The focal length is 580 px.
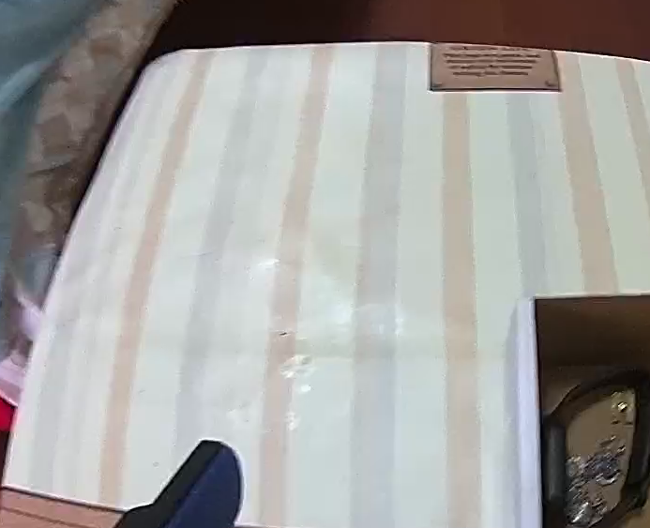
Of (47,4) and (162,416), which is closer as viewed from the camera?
(162,416)

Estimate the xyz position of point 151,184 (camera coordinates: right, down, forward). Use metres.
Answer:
(-0.101, -0.045, 0.318)

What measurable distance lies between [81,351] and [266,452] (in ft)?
0.382

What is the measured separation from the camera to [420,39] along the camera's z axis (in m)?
0.956

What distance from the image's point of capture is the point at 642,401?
7.84 inches

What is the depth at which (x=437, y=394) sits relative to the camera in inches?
9.15

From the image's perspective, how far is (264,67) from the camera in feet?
1.122

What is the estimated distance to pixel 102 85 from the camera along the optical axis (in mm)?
431

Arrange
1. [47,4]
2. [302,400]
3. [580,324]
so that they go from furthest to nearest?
[47,4]
[302,400]
[580,324]

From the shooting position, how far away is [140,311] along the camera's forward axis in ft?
0.926

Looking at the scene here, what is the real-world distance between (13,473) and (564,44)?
990 mm

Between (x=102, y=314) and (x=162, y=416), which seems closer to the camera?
(x=162, y=416)

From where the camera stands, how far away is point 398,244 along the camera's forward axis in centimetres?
26.8

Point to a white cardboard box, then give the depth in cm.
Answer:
(524, 489), 14.5 cm

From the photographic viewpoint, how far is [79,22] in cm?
38.3

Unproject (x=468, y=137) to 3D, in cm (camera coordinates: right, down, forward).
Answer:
(7.3, -6.7, 28.8)

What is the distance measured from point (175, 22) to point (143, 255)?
0.988 m

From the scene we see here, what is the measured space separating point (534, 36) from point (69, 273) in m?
0.892

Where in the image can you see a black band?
(602, 460)
